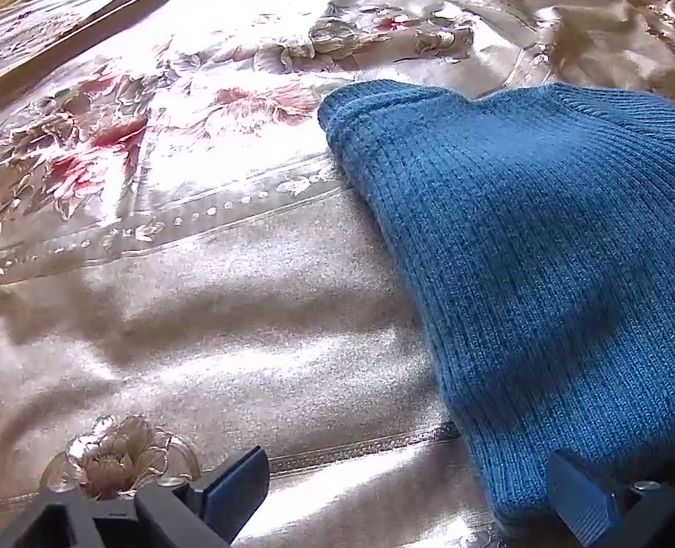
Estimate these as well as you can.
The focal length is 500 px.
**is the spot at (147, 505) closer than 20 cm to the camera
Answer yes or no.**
Yes

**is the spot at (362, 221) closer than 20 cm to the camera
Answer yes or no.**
No

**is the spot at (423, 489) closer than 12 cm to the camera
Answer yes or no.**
No

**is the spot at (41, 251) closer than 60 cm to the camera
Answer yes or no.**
Yes

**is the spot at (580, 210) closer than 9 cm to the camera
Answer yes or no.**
No

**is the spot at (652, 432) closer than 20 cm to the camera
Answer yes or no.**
Yes

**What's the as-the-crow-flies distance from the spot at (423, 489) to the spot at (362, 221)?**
Roughly 14.2 cm in a straight line.

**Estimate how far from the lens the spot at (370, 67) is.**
The spot at (370, 67) sits about 36.4 cm away.

